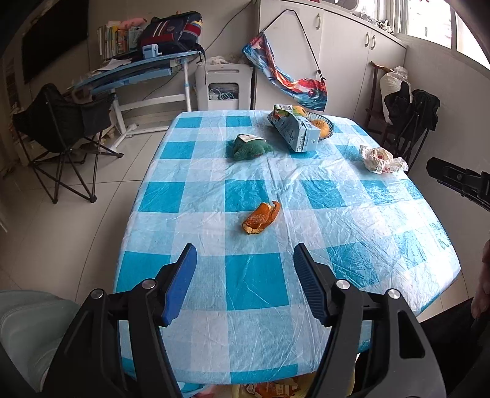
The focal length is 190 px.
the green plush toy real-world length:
0.06 meters
